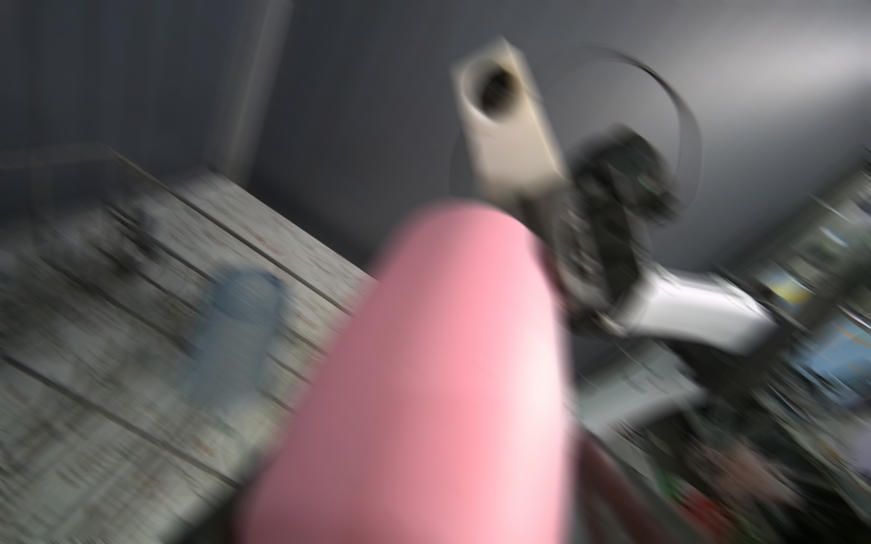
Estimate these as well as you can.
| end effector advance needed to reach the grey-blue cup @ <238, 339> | 168 mm |
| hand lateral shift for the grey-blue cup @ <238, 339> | left: 181 mm |
